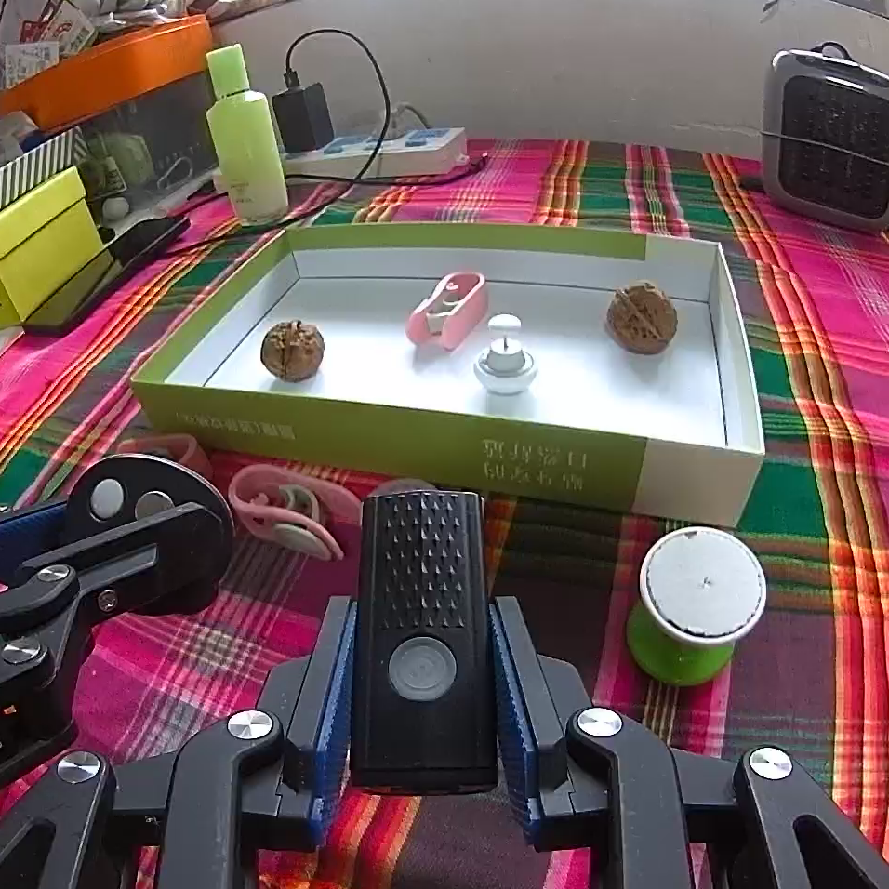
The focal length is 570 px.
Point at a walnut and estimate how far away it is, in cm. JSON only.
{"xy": [291, 351], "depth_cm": 24.2}
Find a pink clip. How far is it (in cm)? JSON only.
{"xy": [446, 309], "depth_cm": 25.9}
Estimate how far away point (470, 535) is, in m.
0.12
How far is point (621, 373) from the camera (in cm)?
22.9
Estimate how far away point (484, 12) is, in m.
0.47
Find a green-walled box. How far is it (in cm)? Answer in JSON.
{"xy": [384, 444], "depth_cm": 19.5}
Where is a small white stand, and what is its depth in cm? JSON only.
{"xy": [505, 364], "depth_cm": 21.9}
